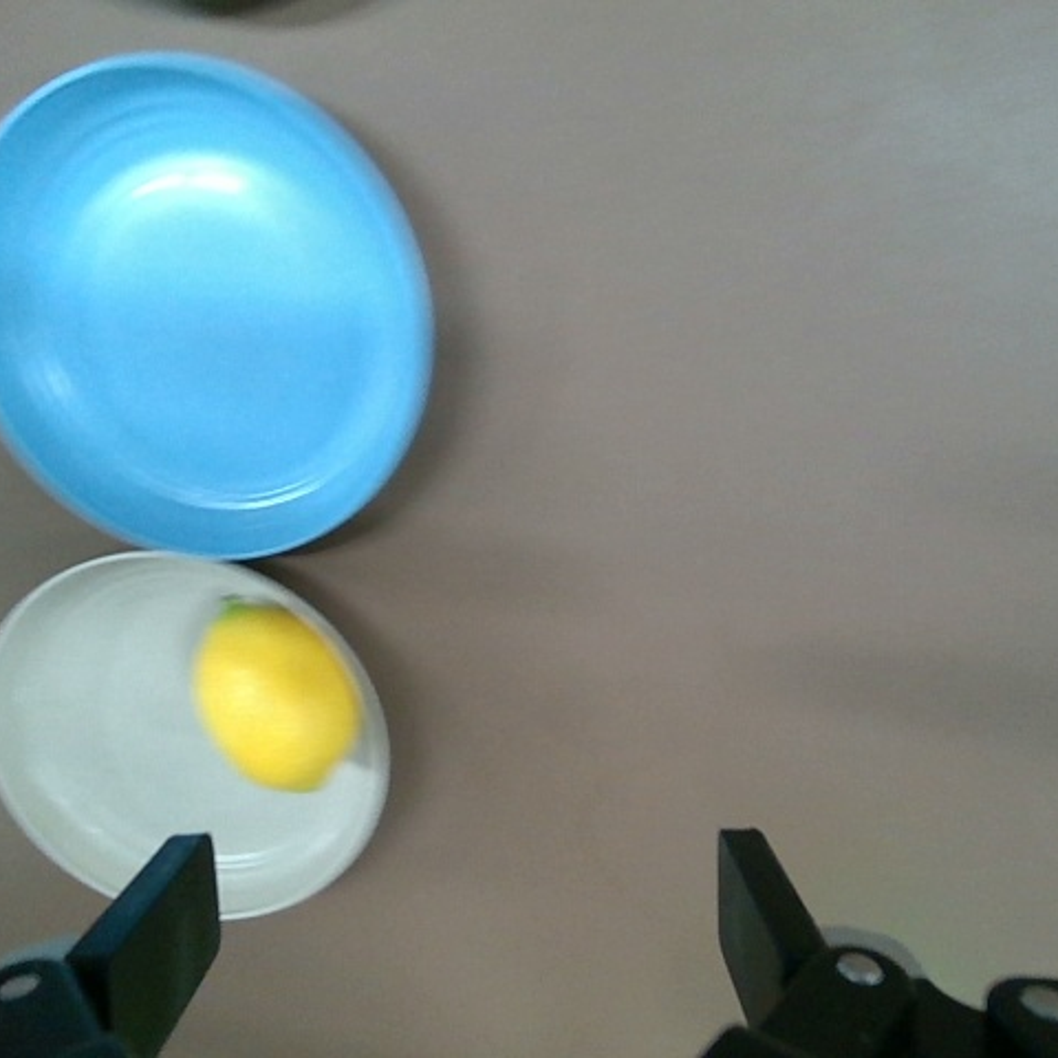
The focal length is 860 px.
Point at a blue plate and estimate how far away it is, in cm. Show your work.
Location: (190, 303)
Edge pixels: (189, 56), (189, 552)
Size in pixels = 552 − 56 = 496 px
Real size ≈ 19.8 cm
Distance from the camera = focal length × real size ÷ size in pixels = 860 × 19.8 ÷ 496 = 34.3 cm
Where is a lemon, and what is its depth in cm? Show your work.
Location: (272, 688)
Edge pixels: (201, 643), (347, 753)
Size in pixels = √((347 − 201)² + (753 − 643)²) = 183 px
Real size ≈ 8.2 cm
Distance from the camera = focal length × real size ÷ size in pixels = 860 × 8.2 ÷ 183 = 38.5 cm
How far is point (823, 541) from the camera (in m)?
0.366
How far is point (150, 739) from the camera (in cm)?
44.5
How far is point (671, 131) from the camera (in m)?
0.318
